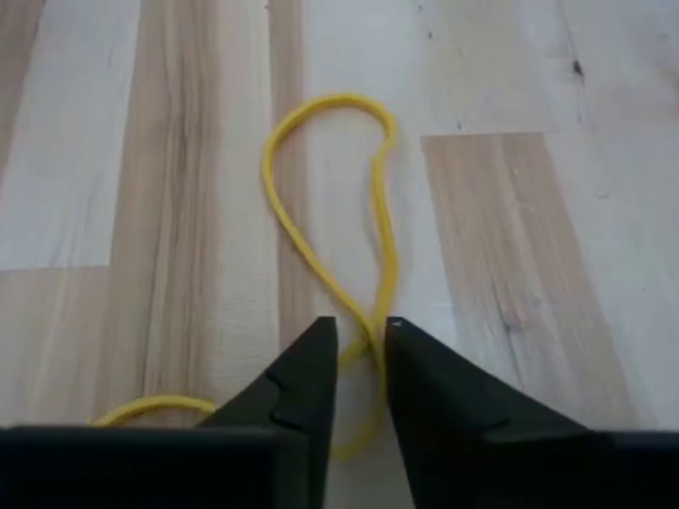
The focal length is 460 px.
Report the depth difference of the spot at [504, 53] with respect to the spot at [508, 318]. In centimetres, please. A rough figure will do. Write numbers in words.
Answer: three centimetres
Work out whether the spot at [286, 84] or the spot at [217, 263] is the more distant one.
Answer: the spot at [286, 84]
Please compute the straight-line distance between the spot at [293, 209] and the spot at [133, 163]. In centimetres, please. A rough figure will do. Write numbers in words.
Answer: five centimetres
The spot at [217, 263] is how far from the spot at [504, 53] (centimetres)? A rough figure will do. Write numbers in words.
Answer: eleven centimetres
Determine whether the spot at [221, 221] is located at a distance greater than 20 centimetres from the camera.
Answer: no
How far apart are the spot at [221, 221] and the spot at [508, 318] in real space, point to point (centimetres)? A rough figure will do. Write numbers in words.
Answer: eight centimetres
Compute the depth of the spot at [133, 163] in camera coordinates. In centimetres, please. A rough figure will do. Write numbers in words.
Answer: twelve centimetres
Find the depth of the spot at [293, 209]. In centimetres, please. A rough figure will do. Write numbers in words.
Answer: twelve centimetres
